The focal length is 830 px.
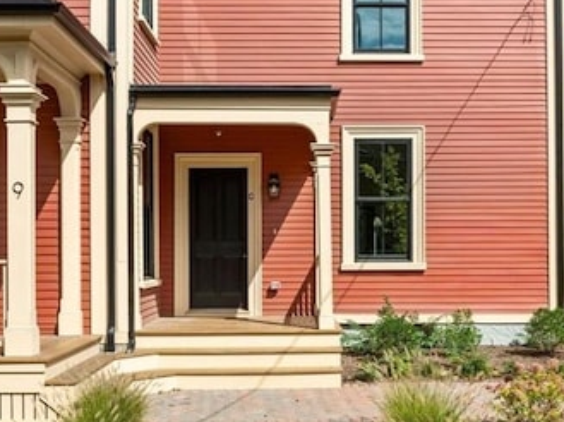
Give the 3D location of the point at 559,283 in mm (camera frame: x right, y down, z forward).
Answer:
(4092, 1072, 11856)

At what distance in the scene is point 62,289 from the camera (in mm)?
9856

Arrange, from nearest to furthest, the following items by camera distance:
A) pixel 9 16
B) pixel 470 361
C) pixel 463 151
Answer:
pixel 9 16
pixel 470 361
pixel 463 151

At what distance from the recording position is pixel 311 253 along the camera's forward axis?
40.0ft

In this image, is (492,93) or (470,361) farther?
(492,93)

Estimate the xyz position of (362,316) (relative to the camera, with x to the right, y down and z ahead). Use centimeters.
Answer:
(118, 154, 1194)

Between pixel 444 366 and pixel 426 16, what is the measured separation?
5.16m

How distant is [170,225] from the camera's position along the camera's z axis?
40.2 ft

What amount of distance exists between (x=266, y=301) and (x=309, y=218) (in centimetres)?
136

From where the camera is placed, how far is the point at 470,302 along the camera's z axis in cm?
1187

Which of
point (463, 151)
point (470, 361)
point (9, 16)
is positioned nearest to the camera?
point (9, 16)

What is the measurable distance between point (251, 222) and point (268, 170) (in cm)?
79

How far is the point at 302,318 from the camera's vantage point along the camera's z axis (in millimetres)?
11757

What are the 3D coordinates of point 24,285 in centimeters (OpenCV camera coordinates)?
(-235, 69, 785)

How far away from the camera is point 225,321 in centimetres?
1128

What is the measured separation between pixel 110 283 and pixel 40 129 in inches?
80.0

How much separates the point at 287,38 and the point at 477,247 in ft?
13.6

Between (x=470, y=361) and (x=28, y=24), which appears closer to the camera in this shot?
(x=28, y=24)

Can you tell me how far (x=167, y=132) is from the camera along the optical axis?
12.3 metres

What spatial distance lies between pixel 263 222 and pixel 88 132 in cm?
315

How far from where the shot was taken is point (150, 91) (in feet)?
33.6

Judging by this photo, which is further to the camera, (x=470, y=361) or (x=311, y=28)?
(x=311, y=28)

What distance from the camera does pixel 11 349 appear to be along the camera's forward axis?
25.7 ft
